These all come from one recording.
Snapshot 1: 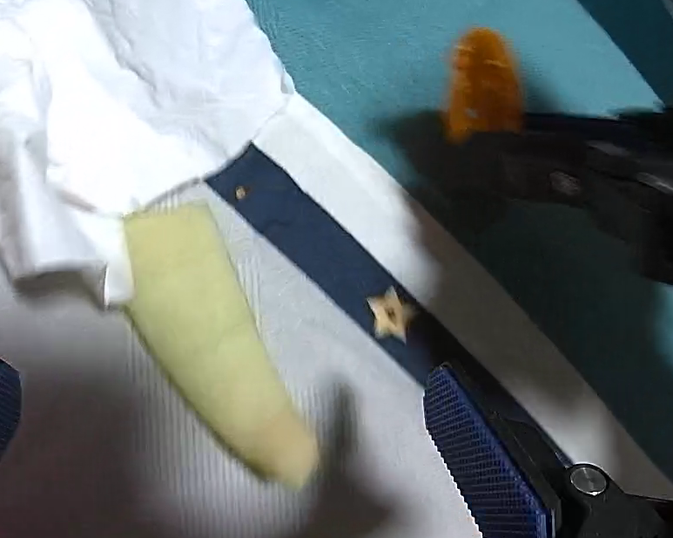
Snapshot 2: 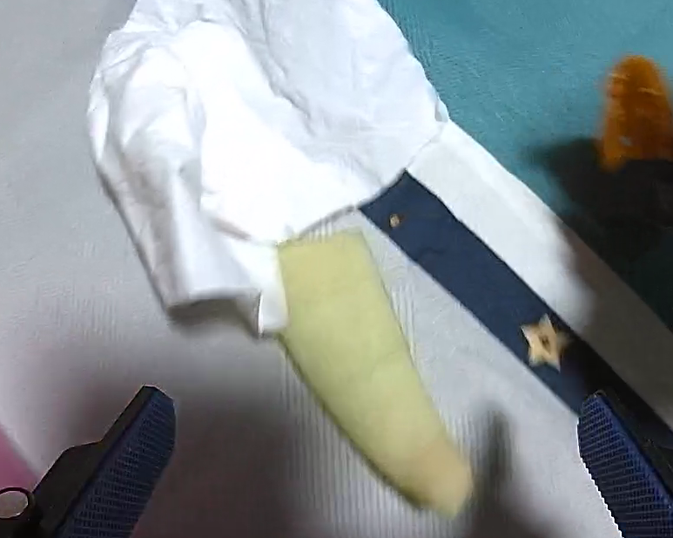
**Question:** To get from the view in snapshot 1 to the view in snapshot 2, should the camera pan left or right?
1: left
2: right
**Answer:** 1

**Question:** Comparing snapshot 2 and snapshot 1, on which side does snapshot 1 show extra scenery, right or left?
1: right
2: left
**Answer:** 1

